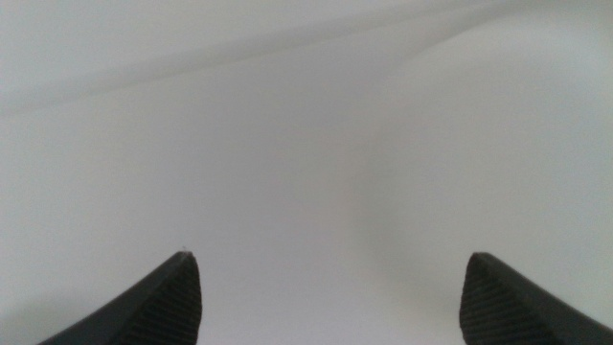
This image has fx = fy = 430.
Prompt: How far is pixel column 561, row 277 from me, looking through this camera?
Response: about 10.0 inches

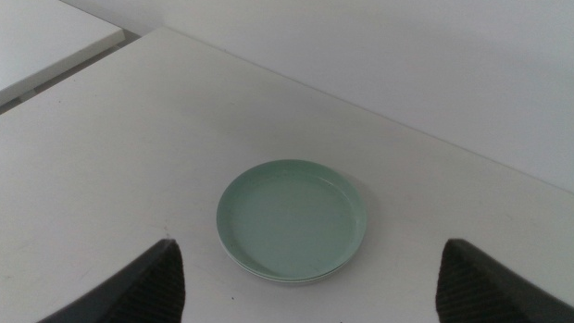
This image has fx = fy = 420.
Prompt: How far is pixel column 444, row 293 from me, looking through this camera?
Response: about 4.5 inches

